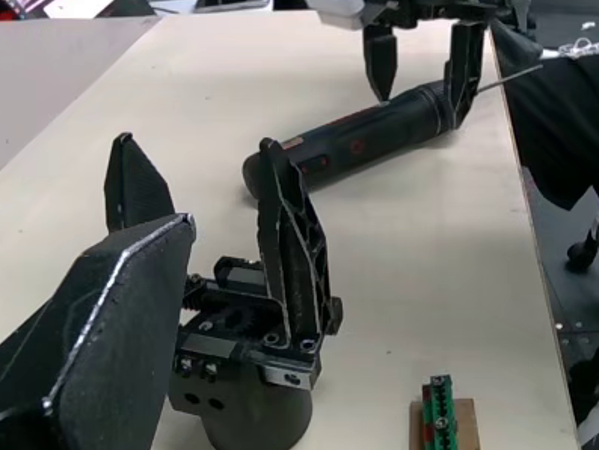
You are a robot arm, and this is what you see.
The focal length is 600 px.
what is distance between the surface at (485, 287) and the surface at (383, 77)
166 mm
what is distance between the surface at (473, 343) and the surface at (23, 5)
915 mm
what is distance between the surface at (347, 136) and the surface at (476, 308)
143 mm
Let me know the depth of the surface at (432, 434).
239 mm
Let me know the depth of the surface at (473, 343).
281 mm
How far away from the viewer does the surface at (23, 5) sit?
933 mm
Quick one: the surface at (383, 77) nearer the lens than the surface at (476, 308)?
no
